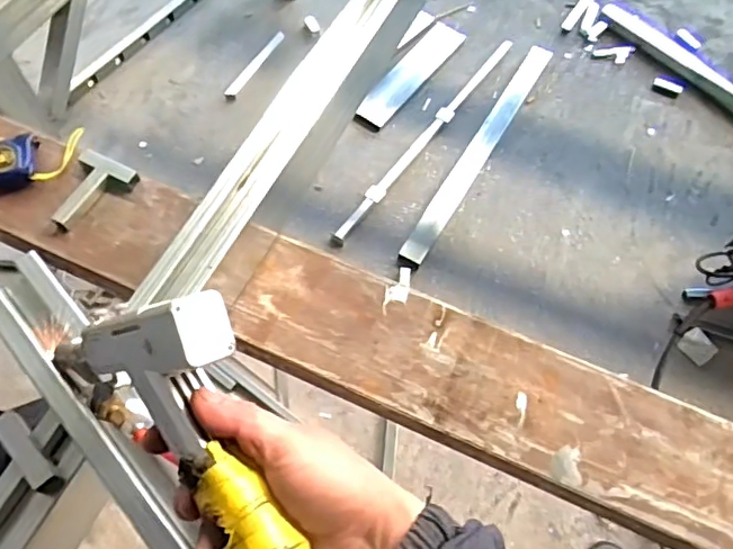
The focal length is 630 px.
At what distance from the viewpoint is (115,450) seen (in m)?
0.475

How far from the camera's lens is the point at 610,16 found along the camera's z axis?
1.967 meters

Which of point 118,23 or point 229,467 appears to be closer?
point 229,467

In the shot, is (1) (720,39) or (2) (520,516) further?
(1) (720,39)

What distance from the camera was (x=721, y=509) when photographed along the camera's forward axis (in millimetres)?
659

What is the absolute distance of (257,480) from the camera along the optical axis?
0.353 m

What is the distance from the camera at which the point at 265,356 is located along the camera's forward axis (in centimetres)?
74.7

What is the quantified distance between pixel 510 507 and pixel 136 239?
3.048ft

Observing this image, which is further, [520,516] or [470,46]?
[470,46]

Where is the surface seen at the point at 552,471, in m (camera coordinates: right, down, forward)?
(0.199, 0.212, 0.672)

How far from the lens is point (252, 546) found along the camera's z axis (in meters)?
0.334

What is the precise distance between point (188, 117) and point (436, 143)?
682 mm

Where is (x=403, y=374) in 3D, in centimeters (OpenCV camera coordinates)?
(4.2, 11.3, 71.3)

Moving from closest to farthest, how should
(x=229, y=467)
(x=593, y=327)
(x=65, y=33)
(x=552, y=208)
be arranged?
(x=229, y=467) < (x=65, y=33) < (x=593, y=327) < (x=552, y=208)

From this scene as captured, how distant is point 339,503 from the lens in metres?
0.343

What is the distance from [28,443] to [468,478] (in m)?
0.952

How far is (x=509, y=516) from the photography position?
1281 mm

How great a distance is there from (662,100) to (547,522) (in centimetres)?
127.8

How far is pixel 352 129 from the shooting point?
5.608 ft

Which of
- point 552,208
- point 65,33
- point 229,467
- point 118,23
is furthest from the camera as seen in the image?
point 118,23

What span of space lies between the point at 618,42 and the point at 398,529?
1.957m

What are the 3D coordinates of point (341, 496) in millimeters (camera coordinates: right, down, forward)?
(-14, 122, 344)

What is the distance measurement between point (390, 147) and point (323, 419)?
2.473 ft
